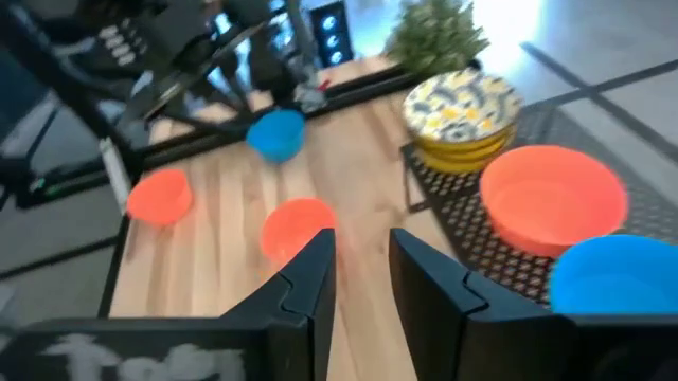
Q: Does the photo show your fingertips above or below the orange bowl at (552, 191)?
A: In the photo, the fingertips are below the orange bowl at (552, 191).
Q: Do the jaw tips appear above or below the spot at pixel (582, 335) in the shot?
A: The jaw tips appear above the spot at pixel (582, 335) in the shot.
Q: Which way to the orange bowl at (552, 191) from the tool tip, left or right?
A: The answer is right.
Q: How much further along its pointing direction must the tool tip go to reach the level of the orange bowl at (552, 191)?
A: 25 cm.
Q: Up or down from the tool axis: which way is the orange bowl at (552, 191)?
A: The gripper should go down.
